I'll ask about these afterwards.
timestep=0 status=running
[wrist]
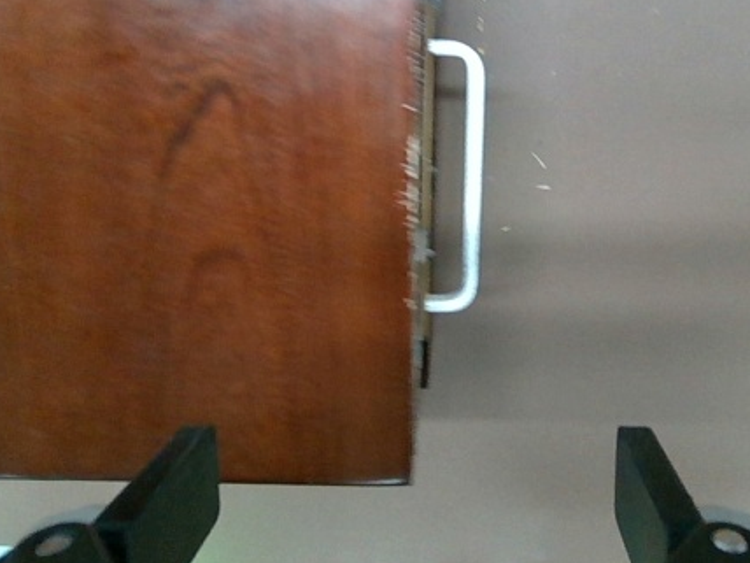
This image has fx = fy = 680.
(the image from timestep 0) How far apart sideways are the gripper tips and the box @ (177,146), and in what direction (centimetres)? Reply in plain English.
Measured sideways from the fingers, the position of the box @ (177,146) is 13.7 cm to the left.
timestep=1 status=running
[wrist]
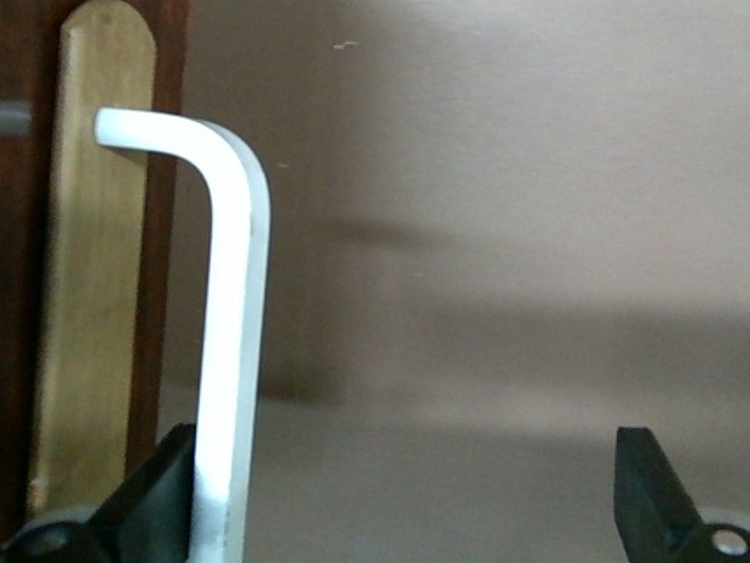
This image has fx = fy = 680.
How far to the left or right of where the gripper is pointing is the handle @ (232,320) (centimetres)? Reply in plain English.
For the fingers to line up with the handle @ (232,320), the hand should shift 3.3 cm to the left.
